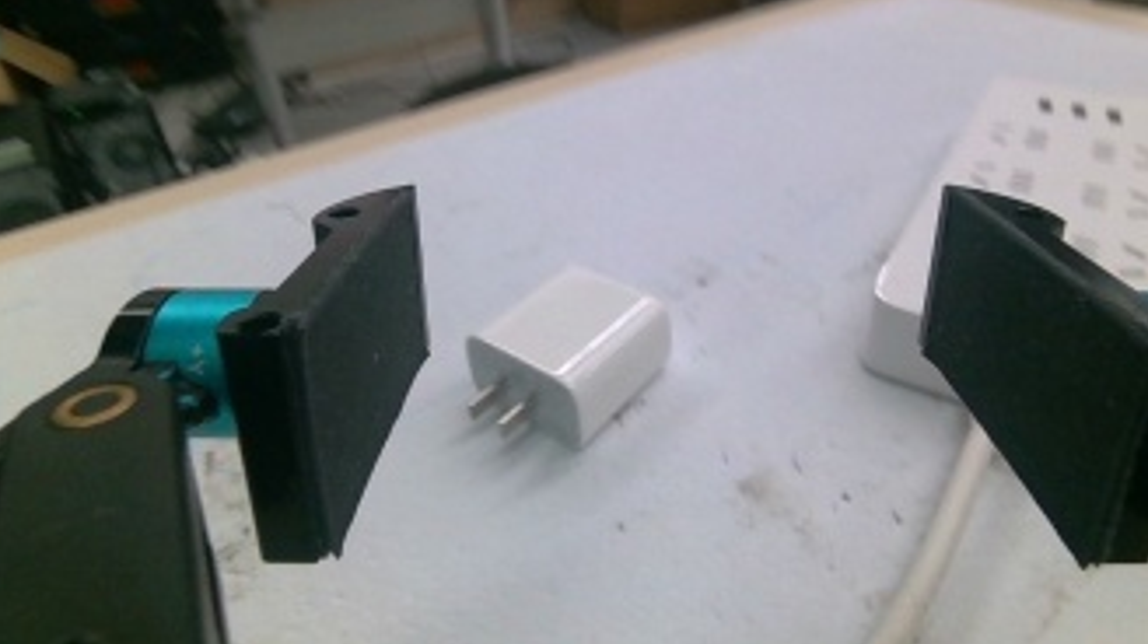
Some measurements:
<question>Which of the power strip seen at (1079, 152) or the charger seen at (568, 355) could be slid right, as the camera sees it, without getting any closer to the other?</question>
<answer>the power strip</answer>
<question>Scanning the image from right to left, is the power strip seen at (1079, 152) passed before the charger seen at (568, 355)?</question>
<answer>yes</answer>
